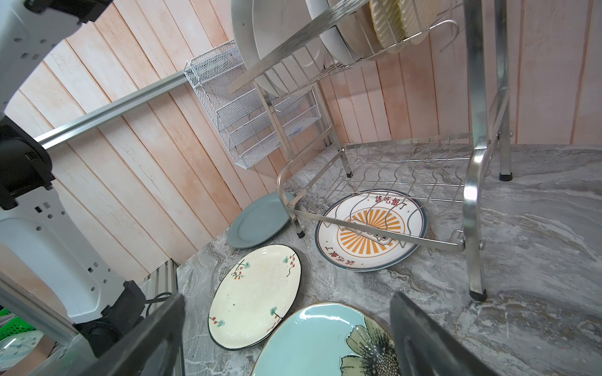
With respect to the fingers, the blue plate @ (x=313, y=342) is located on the right.
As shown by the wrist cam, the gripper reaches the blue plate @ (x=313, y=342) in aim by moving down.
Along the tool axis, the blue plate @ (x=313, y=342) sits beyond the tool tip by 10.6 centimetres.
